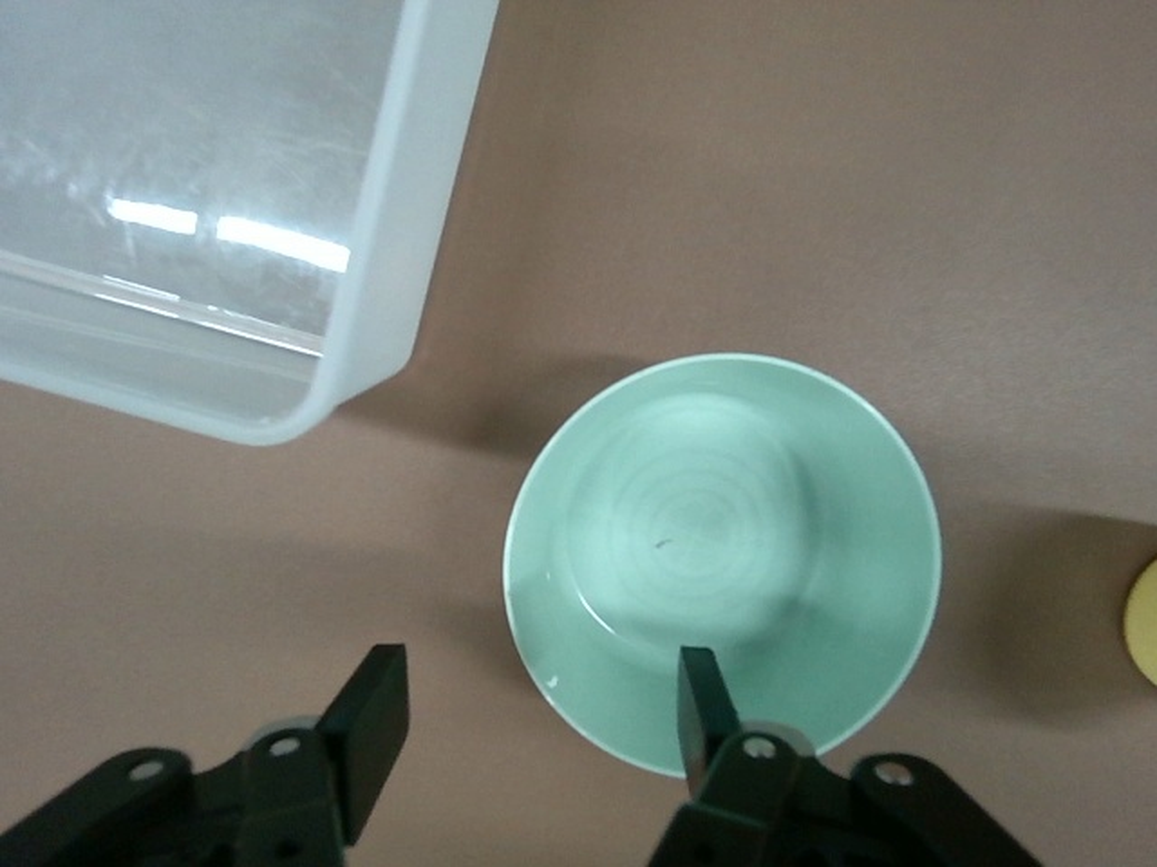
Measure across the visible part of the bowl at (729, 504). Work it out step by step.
True span ≈ 12.1 cm
Edges: (505, 592), (936, 527)
Span in pixels = √((936 − 505)² + (592 − 527)²) = 436 px
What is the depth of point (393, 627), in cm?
23.4
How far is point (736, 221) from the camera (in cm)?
22.2
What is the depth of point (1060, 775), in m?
0.25
